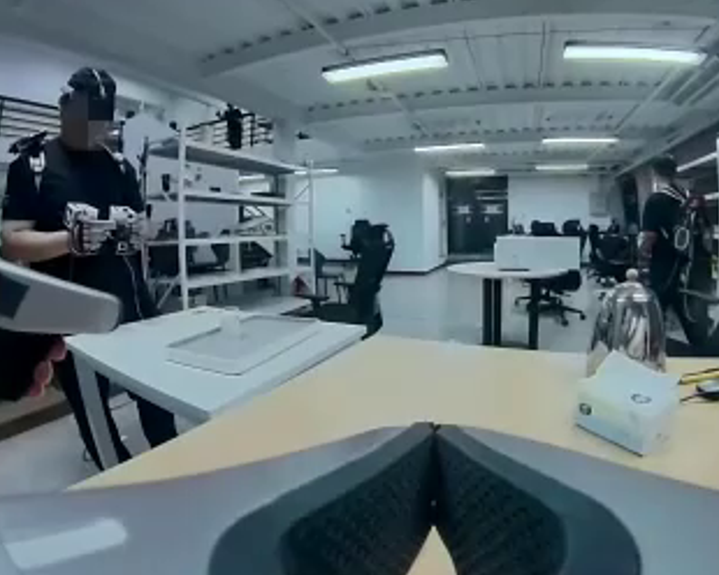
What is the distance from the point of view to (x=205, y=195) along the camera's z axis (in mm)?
3028

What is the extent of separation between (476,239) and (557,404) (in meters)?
4.991

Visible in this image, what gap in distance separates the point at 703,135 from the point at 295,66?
509.5cm

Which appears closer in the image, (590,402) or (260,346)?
(590,402)

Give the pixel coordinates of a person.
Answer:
[80,230]

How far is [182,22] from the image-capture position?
243.0 cm

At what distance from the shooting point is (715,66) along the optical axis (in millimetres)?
1736

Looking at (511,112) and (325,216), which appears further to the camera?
(325,216)

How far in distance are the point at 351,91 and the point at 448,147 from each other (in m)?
1.635

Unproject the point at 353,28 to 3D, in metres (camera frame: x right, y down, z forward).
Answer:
(-0.134, -2.075, 2.445)

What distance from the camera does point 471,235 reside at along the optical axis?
5229mm

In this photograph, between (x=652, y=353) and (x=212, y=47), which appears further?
(x=212, y=47)

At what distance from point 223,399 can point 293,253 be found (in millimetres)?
4100

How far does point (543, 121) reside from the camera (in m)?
4.165

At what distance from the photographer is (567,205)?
4.508 meters

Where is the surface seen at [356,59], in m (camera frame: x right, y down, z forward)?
(-0.117, -2.232, 3.081)

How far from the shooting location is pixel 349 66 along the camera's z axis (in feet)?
8.884

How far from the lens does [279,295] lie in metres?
4.707
